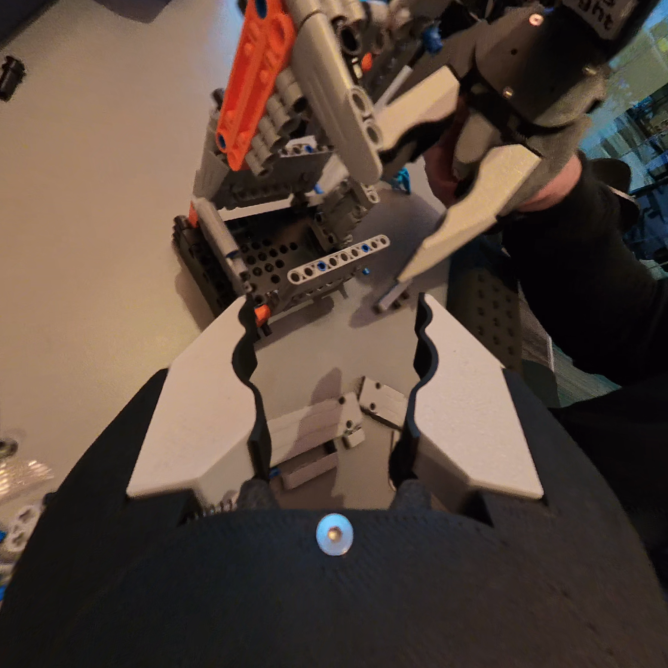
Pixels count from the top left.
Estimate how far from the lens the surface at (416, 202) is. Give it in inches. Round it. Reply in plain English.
It's 13 in away.
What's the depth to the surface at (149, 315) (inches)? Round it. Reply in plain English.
It's about 7 in away.
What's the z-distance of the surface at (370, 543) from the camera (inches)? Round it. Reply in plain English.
The depth is 2 in.
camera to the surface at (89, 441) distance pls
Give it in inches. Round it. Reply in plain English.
Somewhere near 6 in.
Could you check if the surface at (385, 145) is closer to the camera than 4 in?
no
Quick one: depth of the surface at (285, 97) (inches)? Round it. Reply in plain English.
Looks like 3 in.
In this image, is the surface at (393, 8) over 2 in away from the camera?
yes
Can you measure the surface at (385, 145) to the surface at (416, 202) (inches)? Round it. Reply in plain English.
It's about 6 in.
